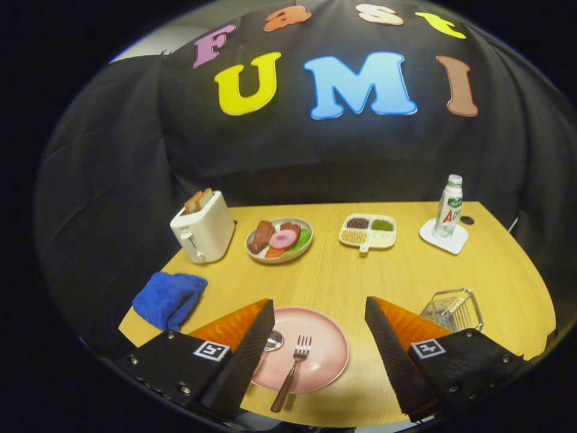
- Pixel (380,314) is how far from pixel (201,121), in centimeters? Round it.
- 75 centimeters.
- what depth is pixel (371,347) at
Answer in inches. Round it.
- 9 inches.
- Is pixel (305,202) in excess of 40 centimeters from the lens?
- Yes.
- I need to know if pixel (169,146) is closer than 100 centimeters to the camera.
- Yes.
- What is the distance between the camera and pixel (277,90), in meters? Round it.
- 0.49 meters.
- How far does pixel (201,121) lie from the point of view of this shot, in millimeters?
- 552 millimeters.
